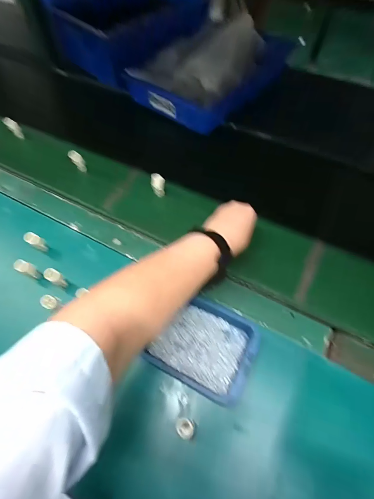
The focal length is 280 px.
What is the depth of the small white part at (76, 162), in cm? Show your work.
Edges: (69, 150), (86, 172)
Physical span ≈ 6.1 cm
Apparent span = √((86 − 69)² + (172 − 150)²) = 28 px
Depth = focal length × physical span ÷ apparent span = 280 × 6.1 ÷ 28 = 61.0 cm
